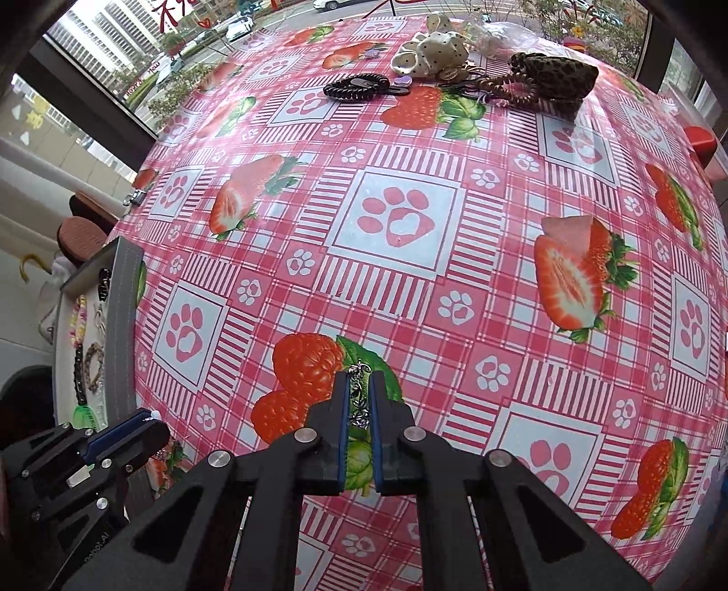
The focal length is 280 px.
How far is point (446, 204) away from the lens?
0.162m

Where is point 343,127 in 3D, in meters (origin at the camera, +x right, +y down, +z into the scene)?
(-0.011, -0.158, 0.204)

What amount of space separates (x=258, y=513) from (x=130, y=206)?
43.8 centimetres

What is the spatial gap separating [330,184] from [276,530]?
0.200 metres

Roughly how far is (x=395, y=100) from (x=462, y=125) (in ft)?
0.230

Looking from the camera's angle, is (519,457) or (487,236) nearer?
(519,457)

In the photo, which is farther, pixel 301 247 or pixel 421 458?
pixel 301 247

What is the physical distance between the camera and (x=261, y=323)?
174mm

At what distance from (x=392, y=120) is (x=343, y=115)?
49 mm

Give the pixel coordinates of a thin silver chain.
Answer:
[358, 400]

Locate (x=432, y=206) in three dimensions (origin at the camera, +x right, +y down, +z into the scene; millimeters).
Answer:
(48, -66, 164)

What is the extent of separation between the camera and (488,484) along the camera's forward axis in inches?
2.37

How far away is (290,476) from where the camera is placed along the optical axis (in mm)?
63

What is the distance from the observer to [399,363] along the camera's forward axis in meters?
0.147

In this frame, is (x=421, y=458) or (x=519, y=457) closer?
(x=421, y=458)

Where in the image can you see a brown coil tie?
[508,88]

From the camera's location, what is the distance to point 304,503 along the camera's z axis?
13.8 centimetres

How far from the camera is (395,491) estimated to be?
67mm

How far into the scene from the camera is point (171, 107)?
2.809 m
